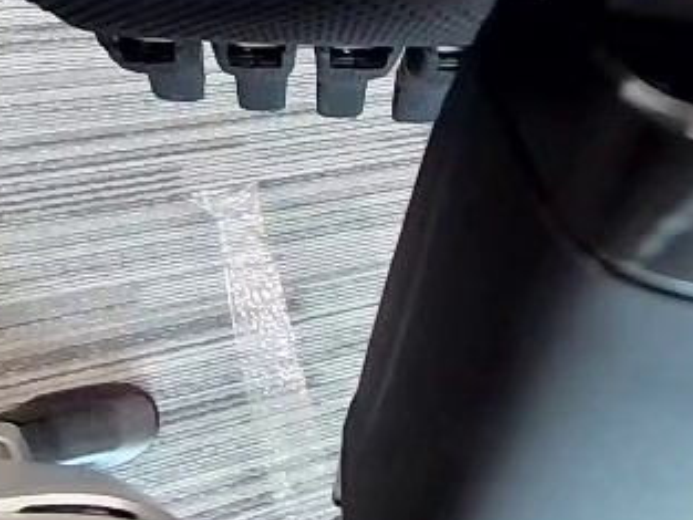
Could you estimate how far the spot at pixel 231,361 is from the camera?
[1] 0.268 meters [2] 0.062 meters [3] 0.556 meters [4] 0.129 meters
[3] 0.556 meters
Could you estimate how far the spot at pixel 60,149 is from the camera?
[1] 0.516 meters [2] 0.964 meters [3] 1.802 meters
[1] 0.516 meters
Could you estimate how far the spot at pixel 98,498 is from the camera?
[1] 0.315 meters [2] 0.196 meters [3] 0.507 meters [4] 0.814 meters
[2] 0.196 meters
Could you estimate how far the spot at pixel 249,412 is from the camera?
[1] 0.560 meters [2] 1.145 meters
[1] 0.560 meters
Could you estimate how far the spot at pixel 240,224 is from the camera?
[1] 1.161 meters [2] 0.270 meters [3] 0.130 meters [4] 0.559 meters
[4] 0.559 meters
